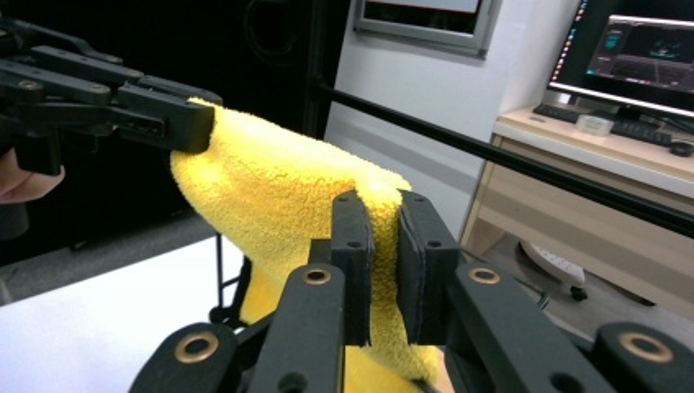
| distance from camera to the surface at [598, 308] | 5.0 feet |
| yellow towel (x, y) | [287, 179] |
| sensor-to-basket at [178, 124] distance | not in frame |
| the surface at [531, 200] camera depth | 4.3 feet |
